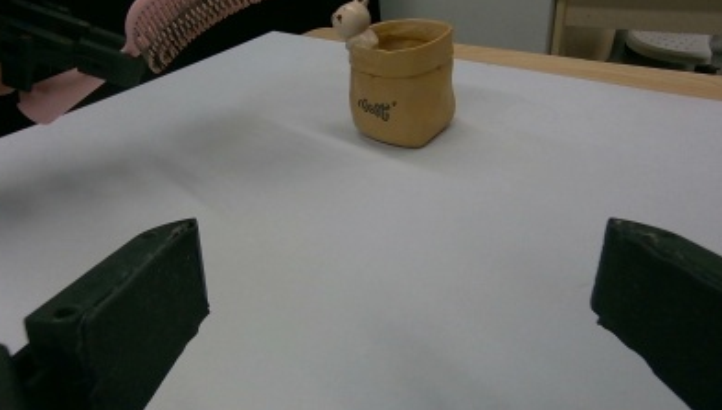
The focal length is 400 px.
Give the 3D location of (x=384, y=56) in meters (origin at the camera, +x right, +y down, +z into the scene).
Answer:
(0.016, -0.101, 0.271)

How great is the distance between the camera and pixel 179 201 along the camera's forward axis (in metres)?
0.307

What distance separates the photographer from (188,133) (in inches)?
15.88

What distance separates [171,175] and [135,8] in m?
0.130

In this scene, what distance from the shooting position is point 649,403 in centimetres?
14.8

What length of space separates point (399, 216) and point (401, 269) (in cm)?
4.5

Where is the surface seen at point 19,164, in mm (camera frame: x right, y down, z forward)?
(-352, -42, 409)

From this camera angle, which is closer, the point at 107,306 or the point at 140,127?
the point at 107,306

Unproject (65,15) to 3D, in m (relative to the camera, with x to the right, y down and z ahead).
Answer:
(-0.224, -0.144, 0.301)

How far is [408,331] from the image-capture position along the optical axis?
0.618ft

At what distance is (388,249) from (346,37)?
0.517 ft

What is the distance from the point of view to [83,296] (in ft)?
0.200

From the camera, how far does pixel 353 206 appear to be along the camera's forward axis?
0.879 feet

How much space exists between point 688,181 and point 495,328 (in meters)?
0.161

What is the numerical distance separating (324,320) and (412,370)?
0.168 feet

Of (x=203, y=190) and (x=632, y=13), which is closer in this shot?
(x=203, y=190)

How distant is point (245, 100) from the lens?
1.474ft

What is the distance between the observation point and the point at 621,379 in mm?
156

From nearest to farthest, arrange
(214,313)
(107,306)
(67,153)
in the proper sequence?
1. (107,306)
2. (214,313)
3. (67,153)

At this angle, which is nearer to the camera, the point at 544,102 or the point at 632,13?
the point at 544,102

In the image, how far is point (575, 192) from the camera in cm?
24.4

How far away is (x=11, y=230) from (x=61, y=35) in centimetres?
15.6

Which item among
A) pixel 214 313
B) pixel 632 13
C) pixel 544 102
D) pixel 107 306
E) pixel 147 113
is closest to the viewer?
pixel 107 306
